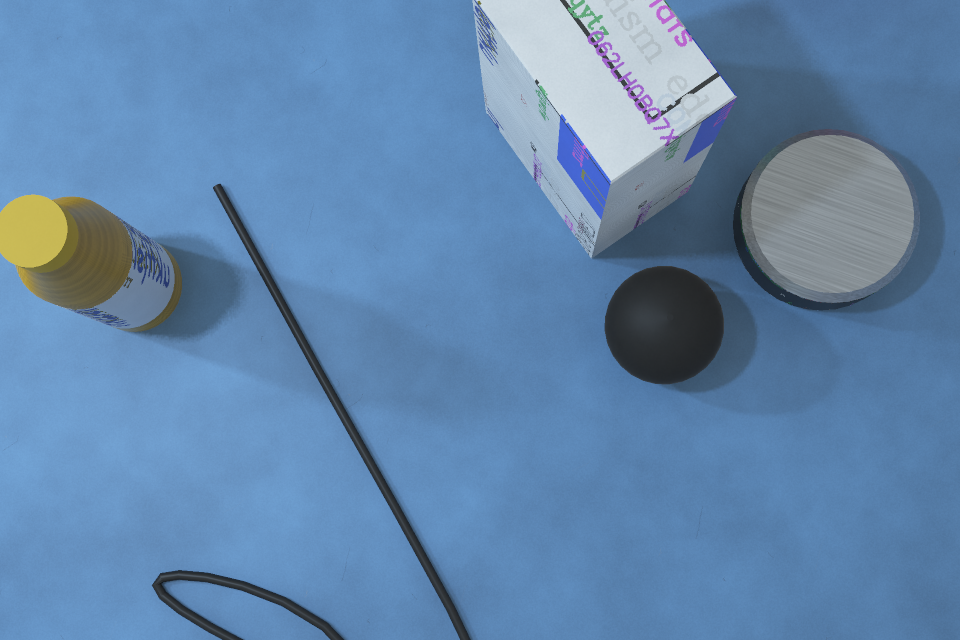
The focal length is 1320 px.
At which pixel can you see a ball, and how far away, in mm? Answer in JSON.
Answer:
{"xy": [664, 325], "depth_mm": 602}

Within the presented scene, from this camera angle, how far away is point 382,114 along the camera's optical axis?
67.8 centimetres

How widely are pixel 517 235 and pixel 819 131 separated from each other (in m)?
0.156

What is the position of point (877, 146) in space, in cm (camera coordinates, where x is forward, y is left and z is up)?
(63.2, -19.1, 8.3)

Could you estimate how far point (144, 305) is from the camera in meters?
0.627

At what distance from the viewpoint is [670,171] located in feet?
1.865

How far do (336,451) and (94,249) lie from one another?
166mm

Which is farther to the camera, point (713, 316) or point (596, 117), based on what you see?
point (713, 316)

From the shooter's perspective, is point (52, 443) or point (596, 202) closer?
point (596, 202)

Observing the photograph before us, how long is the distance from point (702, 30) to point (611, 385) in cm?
18.9

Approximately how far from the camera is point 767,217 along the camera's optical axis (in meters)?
0.628

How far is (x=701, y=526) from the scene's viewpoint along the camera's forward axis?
0.645m

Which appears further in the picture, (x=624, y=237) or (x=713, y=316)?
(x=624, y=237)

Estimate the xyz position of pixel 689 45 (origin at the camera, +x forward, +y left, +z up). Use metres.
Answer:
(0.507, -0.081, 0.106)

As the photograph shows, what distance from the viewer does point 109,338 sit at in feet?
2.193

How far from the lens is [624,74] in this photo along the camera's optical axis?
50.7 centimetres

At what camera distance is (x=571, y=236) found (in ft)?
2.185

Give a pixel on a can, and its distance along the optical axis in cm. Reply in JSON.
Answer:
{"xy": [826, 219], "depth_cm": 62.7}

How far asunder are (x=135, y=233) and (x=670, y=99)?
0.256m
